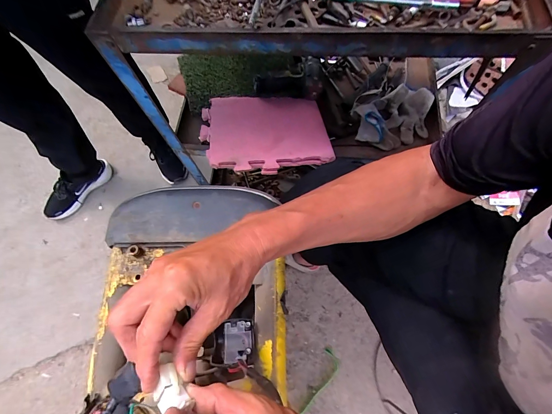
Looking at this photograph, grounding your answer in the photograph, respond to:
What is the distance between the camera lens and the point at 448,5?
0.39 metres

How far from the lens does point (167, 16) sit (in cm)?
45.0

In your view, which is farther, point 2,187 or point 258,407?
point 2,187

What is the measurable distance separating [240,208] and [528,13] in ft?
1.62

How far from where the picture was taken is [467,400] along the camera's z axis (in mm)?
350

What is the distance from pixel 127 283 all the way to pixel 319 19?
0.48m

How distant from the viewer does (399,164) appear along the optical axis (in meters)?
0.33

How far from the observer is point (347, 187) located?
313 mm

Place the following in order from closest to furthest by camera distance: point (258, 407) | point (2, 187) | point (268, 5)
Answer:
point (258, 407) < point (268, 5) < point (2, 187)

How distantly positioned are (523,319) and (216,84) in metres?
0.73

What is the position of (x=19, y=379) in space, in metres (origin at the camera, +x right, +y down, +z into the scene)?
(-0.774, 0.521, 0.845)

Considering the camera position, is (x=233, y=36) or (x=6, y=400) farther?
(x=6, y=400)

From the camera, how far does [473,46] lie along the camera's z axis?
1.202 ft

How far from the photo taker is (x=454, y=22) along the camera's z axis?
0.41m

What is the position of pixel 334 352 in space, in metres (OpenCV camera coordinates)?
(0.182, 0.456, 0.877)

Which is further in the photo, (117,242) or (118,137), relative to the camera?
(118,137)

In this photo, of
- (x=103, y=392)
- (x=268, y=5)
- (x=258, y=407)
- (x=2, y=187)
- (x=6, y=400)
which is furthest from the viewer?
(x=2, y=187)

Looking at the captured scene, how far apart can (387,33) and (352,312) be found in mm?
799

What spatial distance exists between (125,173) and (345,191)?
1007 millimetres

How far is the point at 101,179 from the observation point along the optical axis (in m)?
1.01

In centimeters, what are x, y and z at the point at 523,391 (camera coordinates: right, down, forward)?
(22.3, 16.6, 25.2)

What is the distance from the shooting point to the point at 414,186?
319mm

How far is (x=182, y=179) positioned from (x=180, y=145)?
0.40 meters
